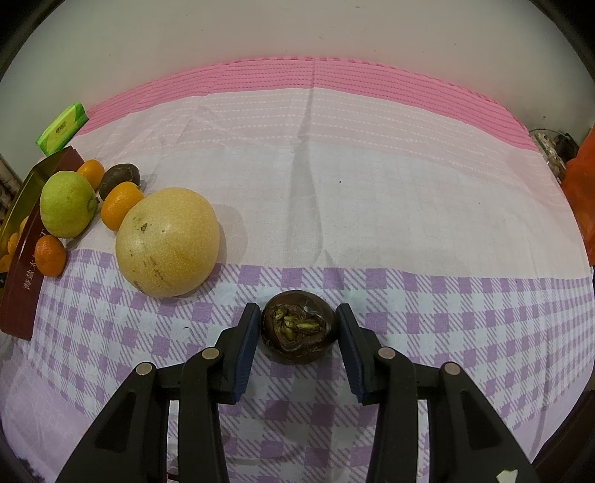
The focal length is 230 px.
From where the camera sits, does the point at column 212, row 65 lie nearer than the point at column 194, row 319? True or false?
Answer:
False.
Taking the point at column 464, row 309 as the reference, how far behind it is the point at column 202, row 180 in depth? Round it.
Answer:
About 0.05 meters.
Determine whether the point at column 299, row 269 is positioned at a distance of less than 0.08 meters from the camera. True or false?
Answer:
False.
Estimate the real-world distance between the point at column 139, row 128 and the point at column 194, row 319. Round it.
Answer:
About 0.27 meters.
How far away does the point at column 398, row 364 sit from the point where this was shot? Round it.
Answer:
About 0.07 meters.
What distance is the point at column 139, row 128 from the camera at? Round it.
Answer:
About 0.22 meters.
